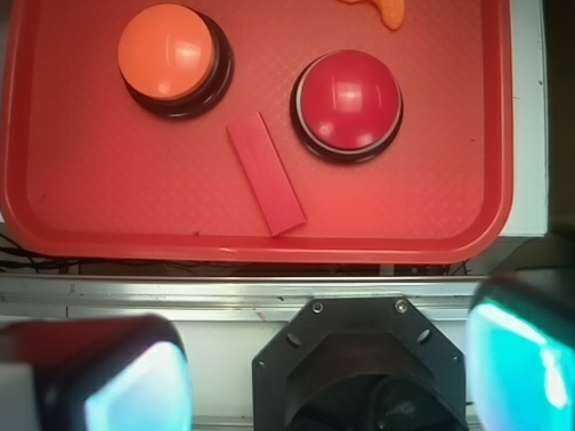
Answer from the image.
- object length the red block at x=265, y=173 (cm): 8.9
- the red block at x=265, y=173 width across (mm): 28
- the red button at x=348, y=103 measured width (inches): 3.0
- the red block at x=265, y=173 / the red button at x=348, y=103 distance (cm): 8.0
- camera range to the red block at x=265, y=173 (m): 0.282
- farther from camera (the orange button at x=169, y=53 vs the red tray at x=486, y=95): red tray
